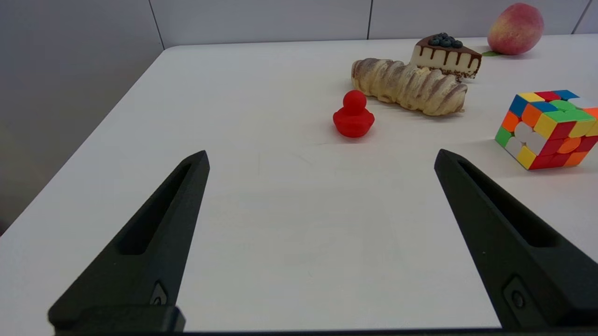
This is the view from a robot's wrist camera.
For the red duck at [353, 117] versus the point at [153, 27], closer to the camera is the red duck at [353, 117].
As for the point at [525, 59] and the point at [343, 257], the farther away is the point at [525, 59].
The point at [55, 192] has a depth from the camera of 11.2 inches.
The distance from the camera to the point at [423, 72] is 14.5 inches.
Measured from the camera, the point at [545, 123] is 10.5 inches away.
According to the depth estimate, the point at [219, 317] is 7.6 inches from the camera.
